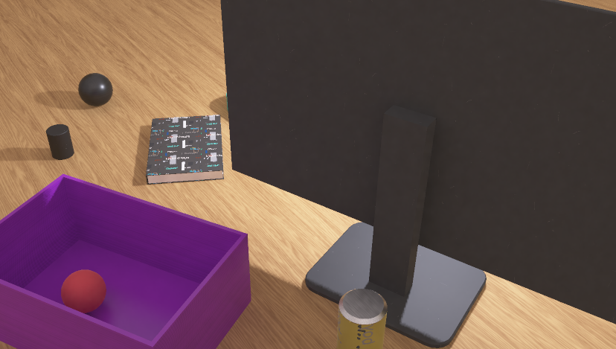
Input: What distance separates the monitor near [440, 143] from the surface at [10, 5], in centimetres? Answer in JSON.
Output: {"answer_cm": 145.3}
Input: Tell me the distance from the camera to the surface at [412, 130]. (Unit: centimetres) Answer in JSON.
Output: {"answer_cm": 74.9}
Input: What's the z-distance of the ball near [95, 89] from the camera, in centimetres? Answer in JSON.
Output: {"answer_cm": 128.6}
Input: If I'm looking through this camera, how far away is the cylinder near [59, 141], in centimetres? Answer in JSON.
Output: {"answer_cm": 114.9}
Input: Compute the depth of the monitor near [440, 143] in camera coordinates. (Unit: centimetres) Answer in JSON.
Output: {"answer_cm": 76.9}
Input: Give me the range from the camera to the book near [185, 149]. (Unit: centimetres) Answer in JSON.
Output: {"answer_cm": 116.7}
